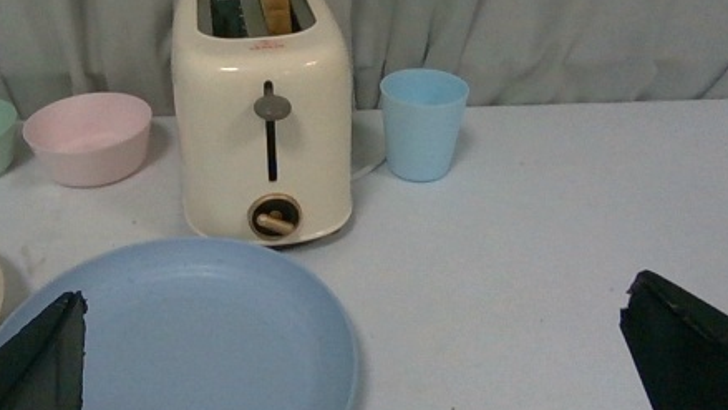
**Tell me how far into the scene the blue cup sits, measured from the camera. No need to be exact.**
Looks like 56 centimetres.

